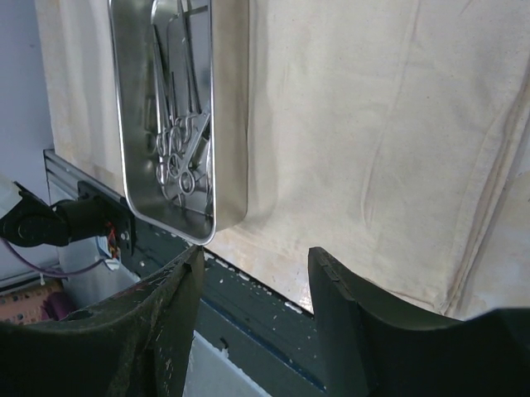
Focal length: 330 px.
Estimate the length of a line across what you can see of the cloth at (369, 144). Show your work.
True span ≈ 18.4 cm
Edges: (248, 132), (512, 160)
Span in the image = √((512 - 248)² + (160 - 132)²) = 265 px
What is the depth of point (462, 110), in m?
0.171
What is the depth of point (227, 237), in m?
0.336
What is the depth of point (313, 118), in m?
0.234
